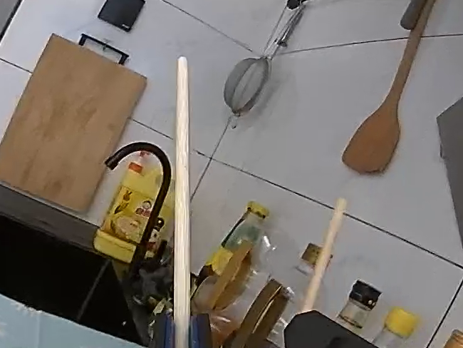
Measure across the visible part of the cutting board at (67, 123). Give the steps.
True size ≈ 36.4 cm
Opposite edges: (34, 195), (100, 55)
Size in the image = √((100 - 34)² + (195 - 55)²) = 155 px
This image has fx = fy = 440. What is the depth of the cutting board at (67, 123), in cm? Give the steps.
Depth = focal length · true size / size in the image = 440 · 36.4 / 155 = 103.3 cm
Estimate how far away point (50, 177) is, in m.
1.006
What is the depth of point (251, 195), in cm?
86.1
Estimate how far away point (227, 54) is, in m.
1.064
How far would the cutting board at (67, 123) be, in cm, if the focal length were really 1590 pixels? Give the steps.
Depth = focal length · true size / size in the image = 1590 · 36.4 / 155 = 373.4 cm
